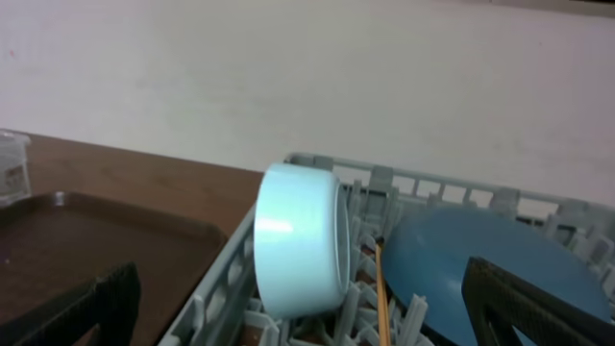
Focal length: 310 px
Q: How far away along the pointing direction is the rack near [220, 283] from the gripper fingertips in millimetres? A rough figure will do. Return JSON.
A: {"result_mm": 111}
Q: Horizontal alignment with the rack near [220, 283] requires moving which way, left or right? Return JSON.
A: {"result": "left"}
